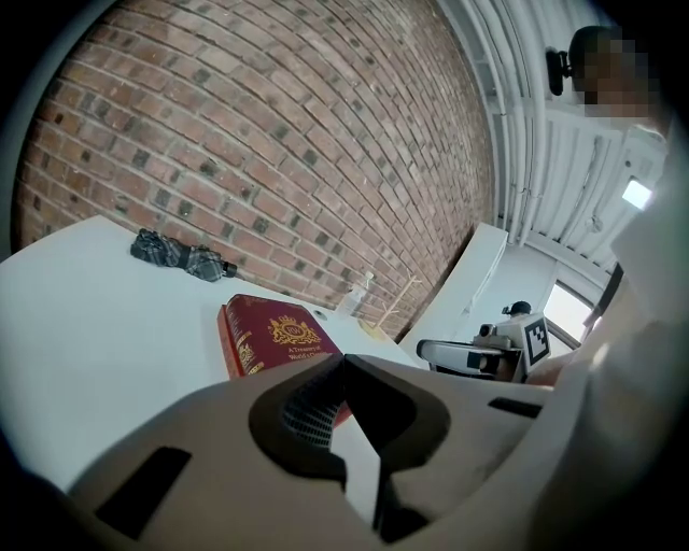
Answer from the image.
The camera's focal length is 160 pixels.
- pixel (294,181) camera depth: 40.0 cm
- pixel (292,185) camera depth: 40.3 cm
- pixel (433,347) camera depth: 17.9 cm
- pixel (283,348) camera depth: 20.2 cm
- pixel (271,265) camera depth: 48.2 cm
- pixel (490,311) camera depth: 168.6 cm
